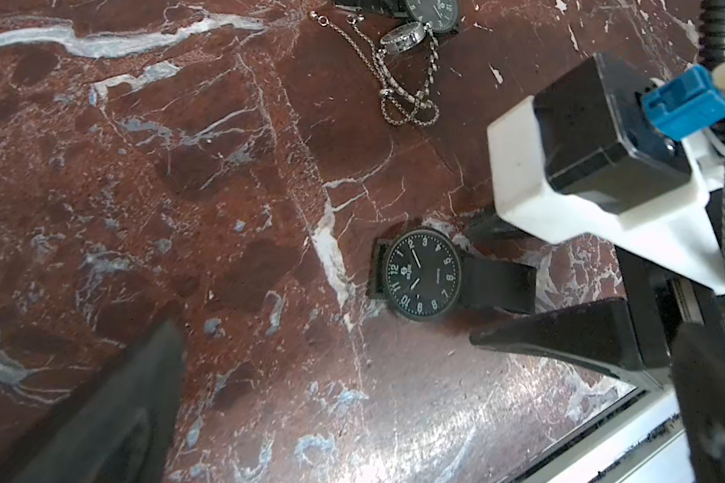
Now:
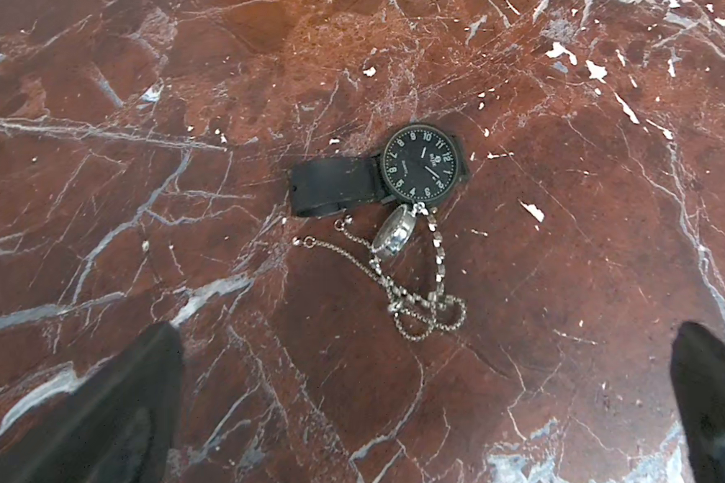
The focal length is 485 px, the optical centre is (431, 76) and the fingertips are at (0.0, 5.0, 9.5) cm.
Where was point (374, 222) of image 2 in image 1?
[378, 30]
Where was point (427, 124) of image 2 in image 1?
out of view
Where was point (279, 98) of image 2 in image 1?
out of view
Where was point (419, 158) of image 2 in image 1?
out of view
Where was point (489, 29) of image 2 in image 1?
out of view
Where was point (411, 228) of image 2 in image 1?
[418, 39]
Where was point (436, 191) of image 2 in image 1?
[437, 27]
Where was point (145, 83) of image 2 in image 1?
out of view
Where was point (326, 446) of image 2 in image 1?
[305, 171]
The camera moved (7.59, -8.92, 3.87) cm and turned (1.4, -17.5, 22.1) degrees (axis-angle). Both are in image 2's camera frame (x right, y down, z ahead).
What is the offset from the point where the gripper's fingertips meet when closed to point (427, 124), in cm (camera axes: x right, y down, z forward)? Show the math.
Match in image 1: out of view, so can't triangulate
Estimated depth ≈ 24.9 cm
Right of the camera ≈ -0.2 cm
Down from the camera ≈ 2.3 cm
Offset = (right, down, depth) - fingertips = (-0.2, 2.3, 24.9) - (0.0, 5.0, 9.5) = (-0.2, -2.7, 15.4) cm
Between the fingers? no
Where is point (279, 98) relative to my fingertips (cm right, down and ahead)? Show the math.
Match in image 1: out of view, so can't triangulate
Estimated depth ≈ 27.0 cm
Right of the camera = (x - centre x) × depth / focal length = (279 - 431) × 27.0 / 485 = -8.5 cm
Down from the camera = (y - centre y) × depth / focal length = (98 - 76) × 27.0 / 485 = 1.2 cm
Offset = (right, down, depth) - fingertips = (-8.5, 1.2, 27.0) - (0.0, 5.0, 9.5) = (-8.5, -3.8, 17.5) cm
Between the fingers? no
